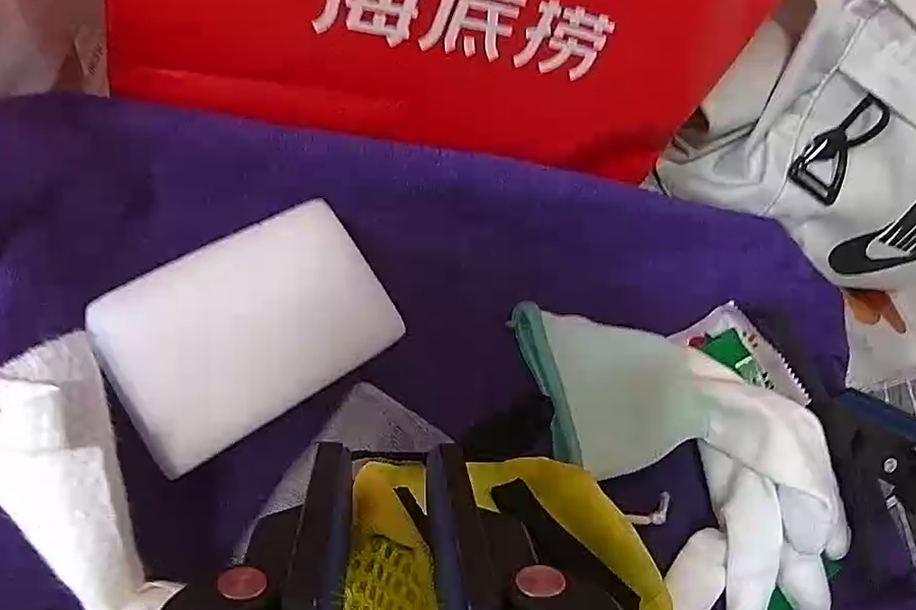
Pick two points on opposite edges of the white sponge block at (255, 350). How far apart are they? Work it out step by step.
True size ≈ 4.9 cm
Edges: (195, 251), (289, 407)
Apparent size = √((289 − 195)² + (407 − 251)²) = 182 px
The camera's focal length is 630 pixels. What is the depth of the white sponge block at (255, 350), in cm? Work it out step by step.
Depth = focal length × true size / apparent size = 630 × 4.9 / 182 = 17.0 cm
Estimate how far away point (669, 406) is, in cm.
20.3
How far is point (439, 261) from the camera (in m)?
0.227
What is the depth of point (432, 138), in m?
0.222
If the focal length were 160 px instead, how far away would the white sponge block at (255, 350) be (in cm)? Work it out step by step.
Depth = focal length × true size / apparent size = 160 × 4.9 / 182 = 4.3 cm
